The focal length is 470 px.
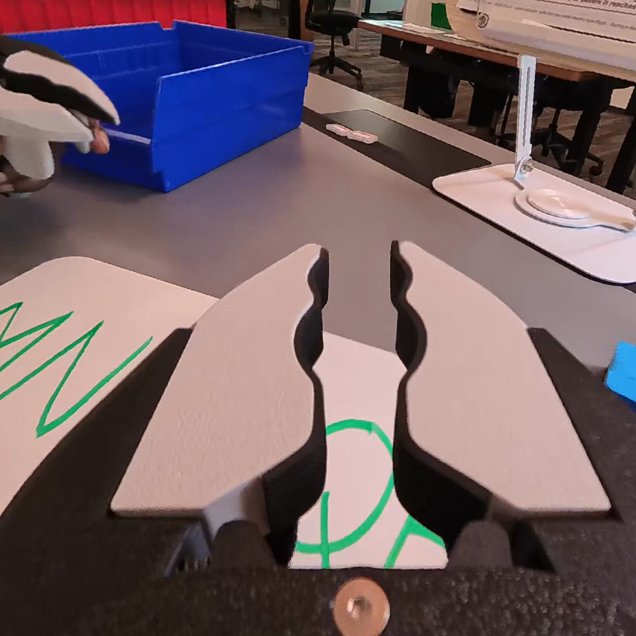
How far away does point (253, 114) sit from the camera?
1.653 feet

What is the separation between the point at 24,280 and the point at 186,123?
0.187 metres

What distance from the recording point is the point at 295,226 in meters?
0.400

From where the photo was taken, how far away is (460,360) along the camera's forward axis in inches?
3.38

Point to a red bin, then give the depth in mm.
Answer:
(116, 3), 764 mm

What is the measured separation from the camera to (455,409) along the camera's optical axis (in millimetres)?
77

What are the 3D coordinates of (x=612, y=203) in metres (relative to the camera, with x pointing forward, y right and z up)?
(0.472, 0.323, 0.128)

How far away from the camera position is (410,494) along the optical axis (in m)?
0.076

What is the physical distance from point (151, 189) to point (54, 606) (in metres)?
0.425

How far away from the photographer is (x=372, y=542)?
0.635ft

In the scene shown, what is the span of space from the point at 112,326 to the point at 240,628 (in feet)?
0.865

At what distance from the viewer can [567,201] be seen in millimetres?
443

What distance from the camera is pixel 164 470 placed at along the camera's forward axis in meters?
0.072

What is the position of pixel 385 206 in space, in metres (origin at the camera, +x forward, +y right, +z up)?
(0.441, 0.068, 0.111)
